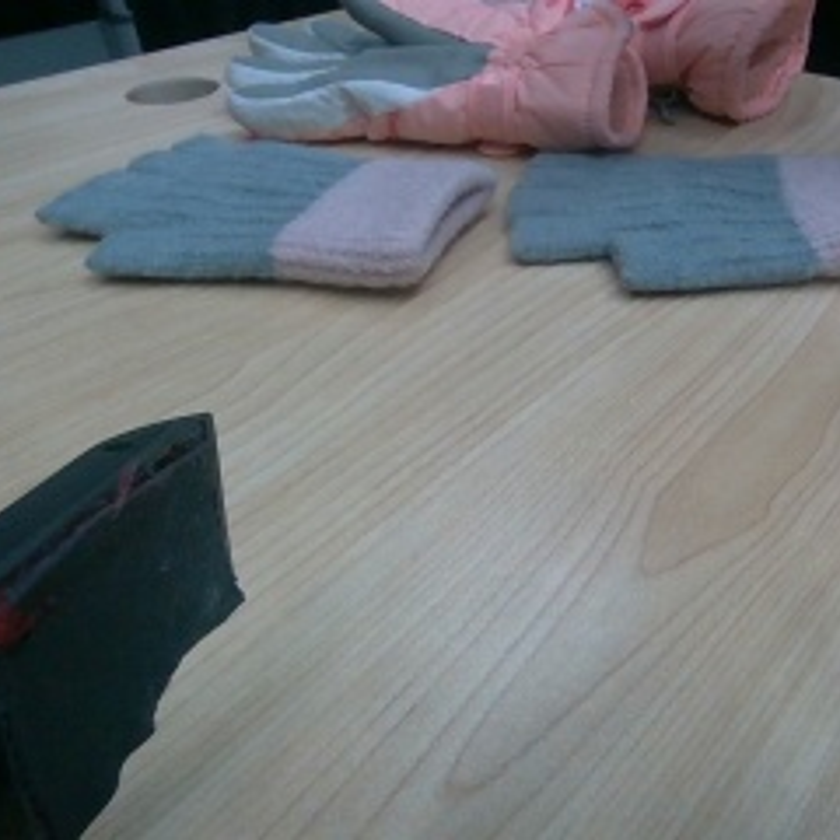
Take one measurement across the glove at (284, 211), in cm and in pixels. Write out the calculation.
Actual size ≈ 15.9 cm
Edge pixels: (47, 203), (474, 218)
Size in the image = √((474 − 47)² + (218 − 203)²) = 427 px
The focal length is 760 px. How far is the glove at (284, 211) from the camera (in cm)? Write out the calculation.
Depth = focal length × actual size / size in the image = 760 × 15.9 / 427 = 28.3 cm
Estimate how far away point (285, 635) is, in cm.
14.9
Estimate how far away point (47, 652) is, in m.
0.06
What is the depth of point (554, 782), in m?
0.13
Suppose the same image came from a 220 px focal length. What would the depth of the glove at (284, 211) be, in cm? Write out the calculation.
Depth = focal length × actual size / size in the image = 220 × 15.9 / 427 = 8.2 cm
